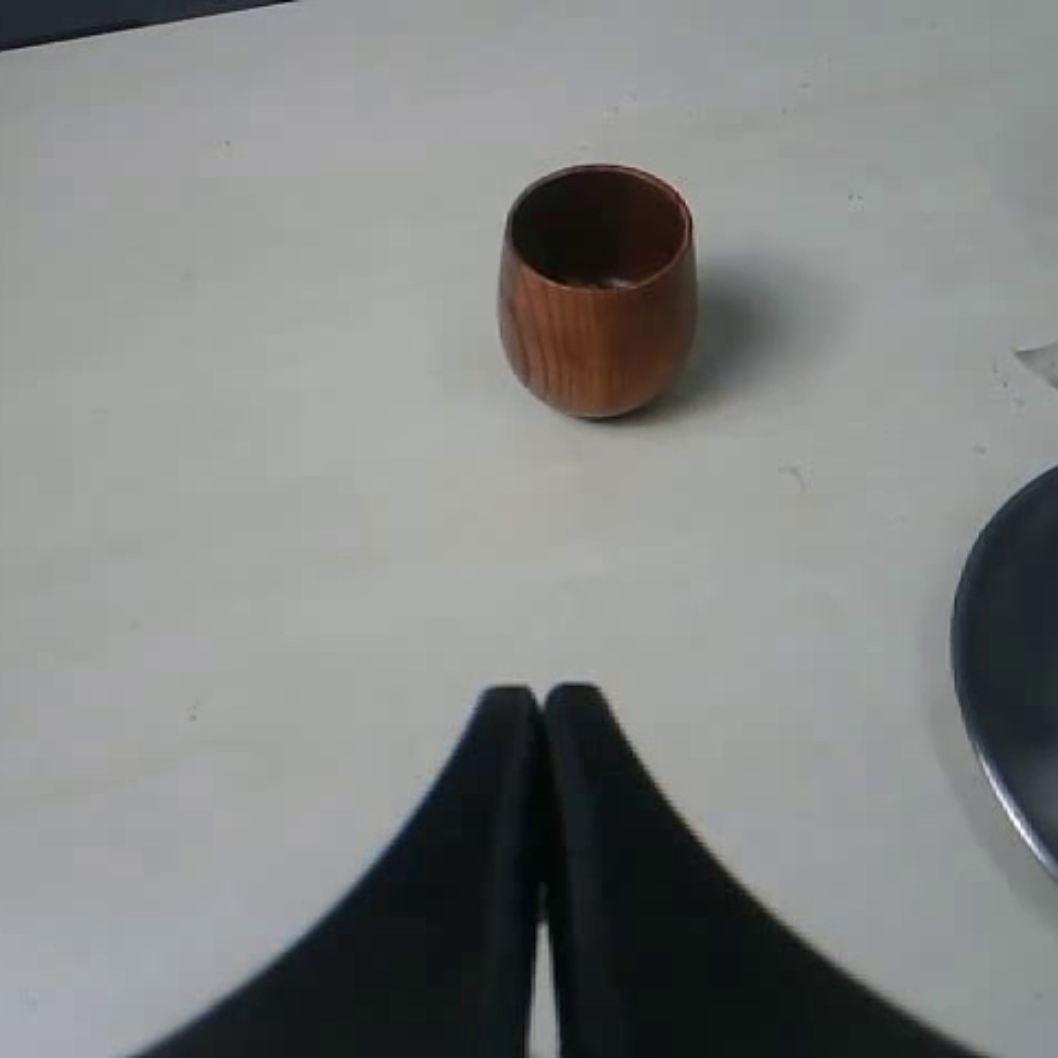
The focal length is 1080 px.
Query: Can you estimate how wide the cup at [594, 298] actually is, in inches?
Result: 3
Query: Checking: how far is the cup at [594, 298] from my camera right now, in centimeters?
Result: 36
